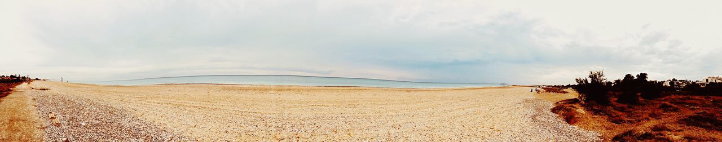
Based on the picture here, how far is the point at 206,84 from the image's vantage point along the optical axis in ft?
127

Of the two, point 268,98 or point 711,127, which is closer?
point 711,127

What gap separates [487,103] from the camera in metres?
24.5

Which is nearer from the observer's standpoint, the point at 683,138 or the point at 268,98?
the point at 683,138

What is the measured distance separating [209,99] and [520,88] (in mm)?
59031

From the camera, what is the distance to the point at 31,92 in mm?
21875

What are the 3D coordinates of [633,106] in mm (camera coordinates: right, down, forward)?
(20871, 2698, 21469)

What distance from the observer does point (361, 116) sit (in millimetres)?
15812

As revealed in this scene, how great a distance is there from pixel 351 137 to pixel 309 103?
1193 cm

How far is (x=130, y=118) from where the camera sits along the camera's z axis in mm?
13586

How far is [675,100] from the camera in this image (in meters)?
23.0

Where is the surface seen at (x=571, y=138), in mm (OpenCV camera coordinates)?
(9035, 2891, 12031)

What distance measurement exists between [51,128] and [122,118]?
262 cm

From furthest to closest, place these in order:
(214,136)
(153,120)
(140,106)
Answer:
(140,106)
(153,120)
(214,136)

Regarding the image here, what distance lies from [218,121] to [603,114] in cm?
2228

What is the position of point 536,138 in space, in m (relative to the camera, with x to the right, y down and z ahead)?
(7.29, 2.82, 11.63)

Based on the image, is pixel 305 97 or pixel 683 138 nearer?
pixel 683 138

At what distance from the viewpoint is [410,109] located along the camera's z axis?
19578mm

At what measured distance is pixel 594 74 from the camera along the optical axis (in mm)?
25109

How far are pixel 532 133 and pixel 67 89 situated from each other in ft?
140

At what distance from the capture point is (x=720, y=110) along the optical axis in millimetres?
16641

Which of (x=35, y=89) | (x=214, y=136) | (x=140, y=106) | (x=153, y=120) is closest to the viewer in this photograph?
(x=214, y=136)

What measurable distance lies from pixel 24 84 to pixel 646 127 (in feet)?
182
